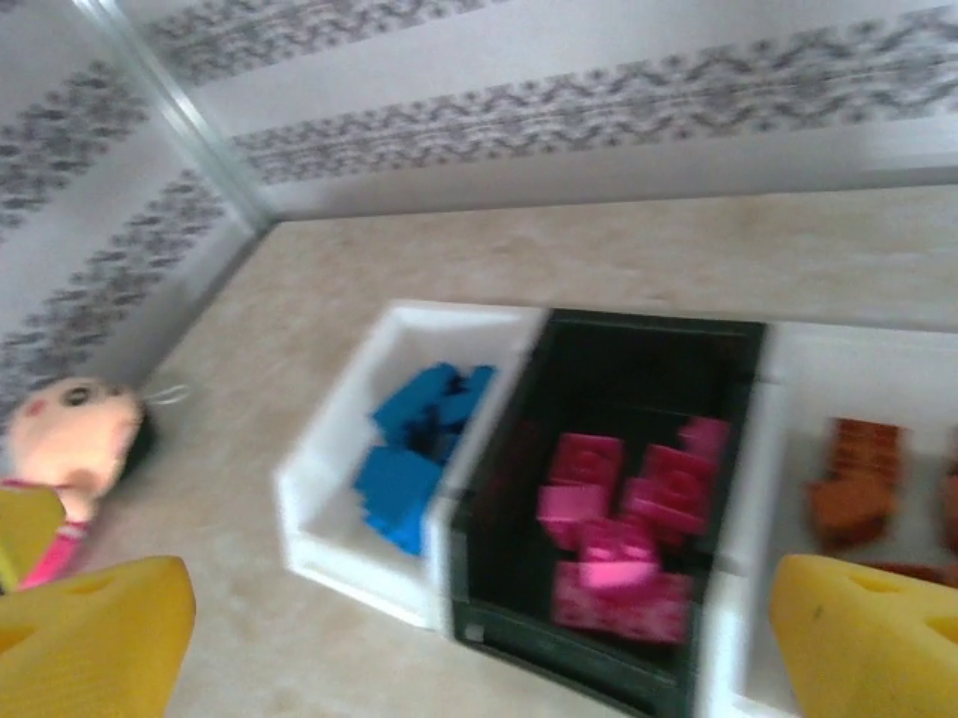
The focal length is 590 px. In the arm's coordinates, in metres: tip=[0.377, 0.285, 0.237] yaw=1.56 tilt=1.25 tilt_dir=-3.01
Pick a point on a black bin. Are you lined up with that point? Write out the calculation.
Black bin: pixel (599, 666)
Where the gripper would land, going straight down: below the image
Gap right in the image ≈ -0.020 m
Gap up in the image ≈ 0.041 m
Image right, in the arm's axes = (cos(yaw), sin(yaw)) = (cos(1.56), sin(1.56)) = (0.011, 1.000)
Image up, in the arm's axes = (-sin(yaw), cos(yaw)) = (-1.000, 0.011)
Move = gap right × image right + gap up × image up = -0.020 × (0.011, 1.000) + 0.041 × (-1.000, 0.011) = (-0.041, -0.020) m
Goal = tip + move = (0.377, 0.285) + (-0.041, -0.020) = (0.336, 0.265) m
Distance to move = √((-0.041)² + (-0.020)²) = 0.046 m
Lined up (within 0.02 m)? 0.046 ≥ 0.02, so no
